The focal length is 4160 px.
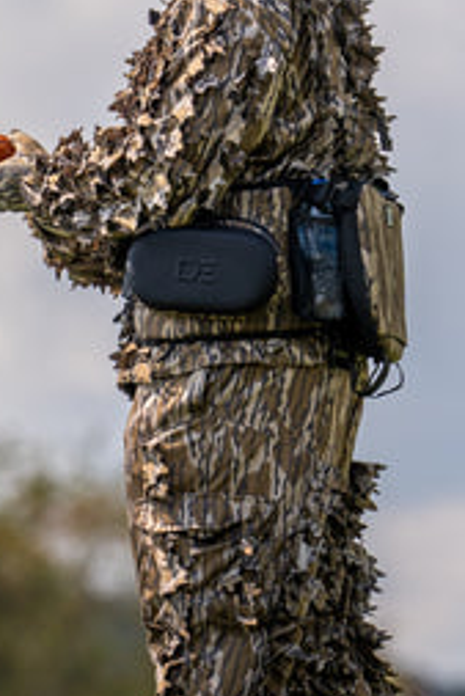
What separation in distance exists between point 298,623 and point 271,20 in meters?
1.86

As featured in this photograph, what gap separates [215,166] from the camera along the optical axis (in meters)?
12.6

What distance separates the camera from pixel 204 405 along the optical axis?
1270 cm

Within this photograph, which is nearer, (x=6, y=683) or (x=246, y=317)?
(x=246, y=317)

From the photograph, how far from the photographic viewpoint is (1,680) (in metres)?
76.0

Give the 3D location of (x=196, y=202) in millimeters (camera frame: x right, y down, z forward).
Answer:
(-109, -442, 12608)

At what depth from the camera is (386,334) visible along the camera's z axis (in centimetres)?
1302

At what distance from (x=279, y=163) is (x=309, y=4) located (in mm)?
570

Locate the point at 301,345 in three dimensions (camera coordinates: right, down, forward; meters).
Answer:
(0.21, -0.01, 12.86)

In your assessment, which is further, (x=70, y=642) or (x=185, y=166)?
(x=70, y=642)

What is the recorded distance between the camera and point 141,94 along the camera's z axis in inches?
510

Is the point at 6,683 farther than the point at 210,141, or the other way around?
the point at 6,683

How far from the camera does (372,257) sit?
41.9 ft

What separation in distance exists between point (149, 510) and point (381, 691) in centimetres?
120

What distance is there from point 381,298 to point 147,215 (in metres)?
0.78

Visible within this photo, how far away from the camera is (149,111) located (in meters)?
12.8

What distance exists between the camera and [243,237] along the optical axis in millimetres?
12501

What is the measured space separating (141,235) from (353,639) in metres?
1.52

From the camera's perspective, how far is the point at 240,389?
12720 mm

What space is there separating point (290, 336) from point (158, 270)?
475mm

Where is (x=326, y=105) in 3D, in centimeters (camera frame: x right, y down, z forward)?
(30, -77, 1318)
